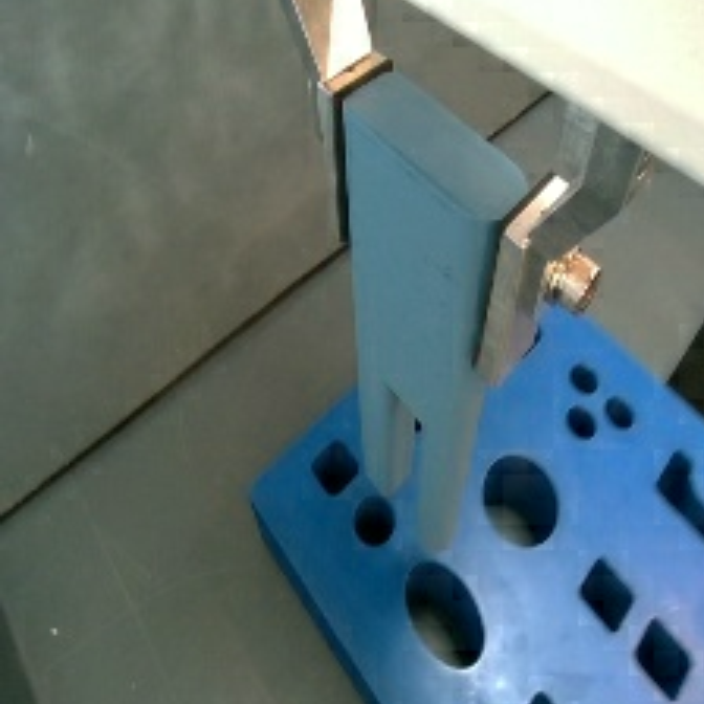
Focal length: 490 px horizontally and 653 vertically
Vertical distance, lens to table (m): 0.298
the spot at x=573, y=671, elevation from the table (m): 0.049
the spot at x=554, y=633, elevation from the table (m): 0.048
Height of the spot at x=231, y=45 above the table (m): 0.117
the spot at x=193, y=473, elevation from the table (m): 0.000
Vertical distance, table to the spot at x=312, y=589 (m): 0.048
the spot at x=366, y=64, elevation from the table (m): 0.227
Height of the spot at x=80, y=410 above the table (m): 0.022
